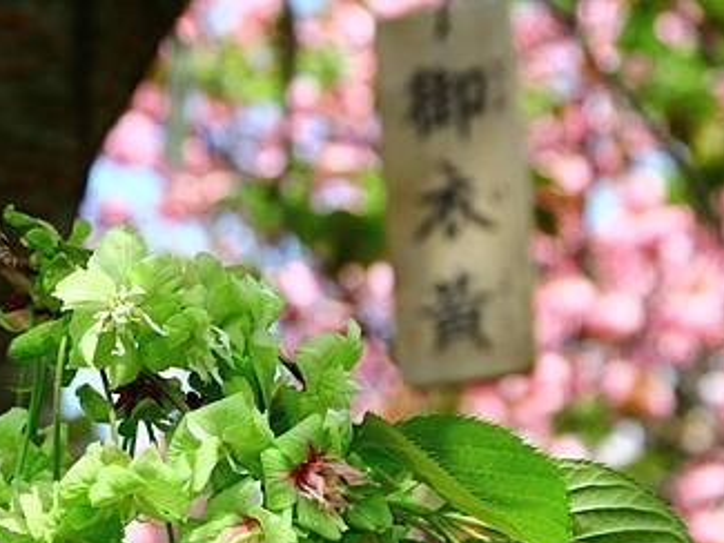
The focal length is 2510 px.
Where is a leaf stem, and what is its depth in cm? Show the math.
Location: (59, 408)
Edge pixels: (56, 479), (63, 337)
Span in the image = sqrt((63 - 56)^2 + (479 - 337)^2) = 142 px
Physical span ≈ 3.5 cm
Depth = focal length * physical span / span in the image = 2510 * 3.5 / 142 = 61.9 cm
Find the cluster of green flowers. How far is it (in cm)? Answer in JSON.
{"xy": [172, 459], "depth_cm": 59.7}
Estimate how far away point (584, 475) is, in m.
0.653
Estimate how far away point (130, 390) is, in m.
0.626
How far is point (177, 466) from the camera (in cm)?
59.5
